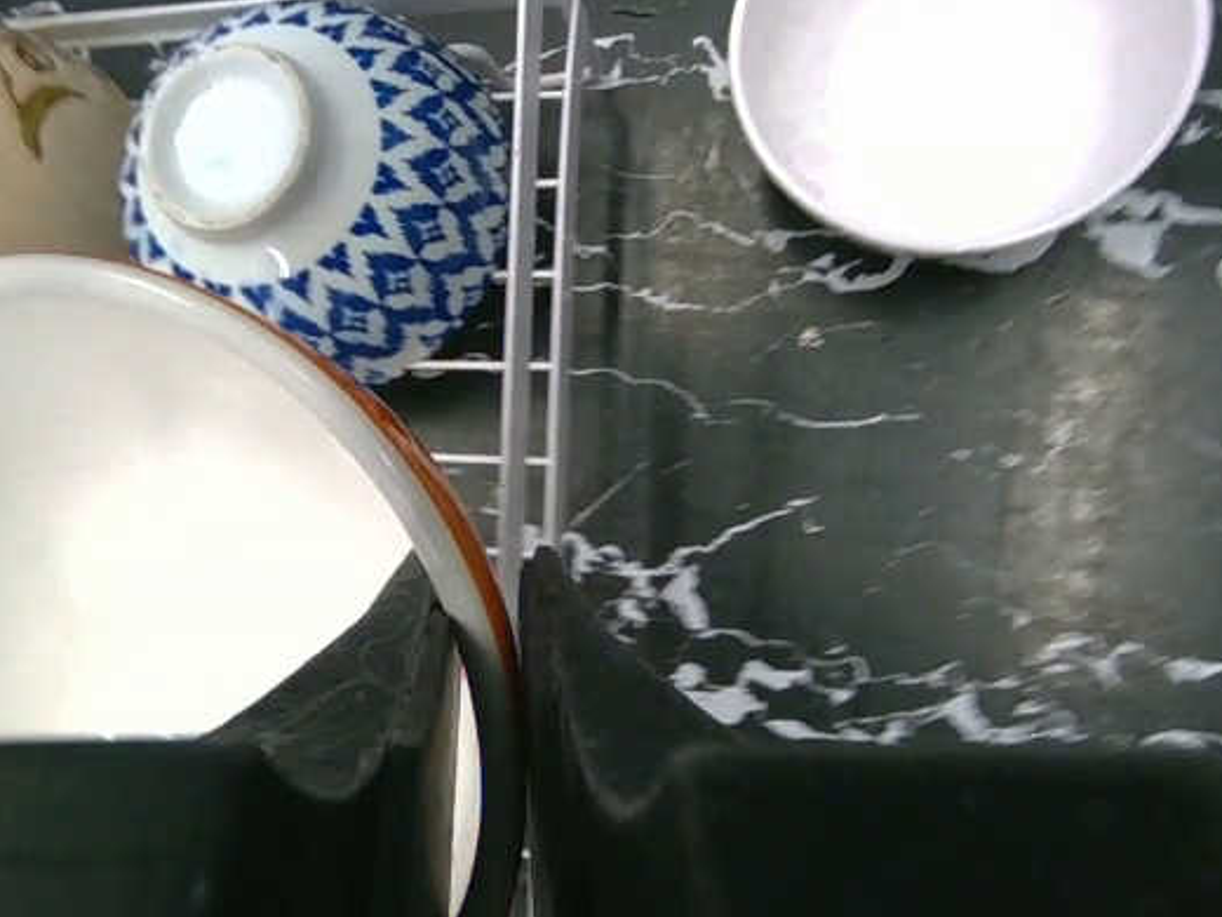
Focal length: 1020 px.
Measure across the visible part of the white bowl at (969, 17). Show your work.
True span ≈ 11.0 cm
Opposite edges: (732, 61), (1204, 61)
Apparent span = 1204 − 732 = 472 px
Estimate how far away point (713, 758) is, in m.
0.034
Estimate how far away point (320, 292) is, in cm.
25.8
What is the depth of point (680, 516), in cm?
31.2
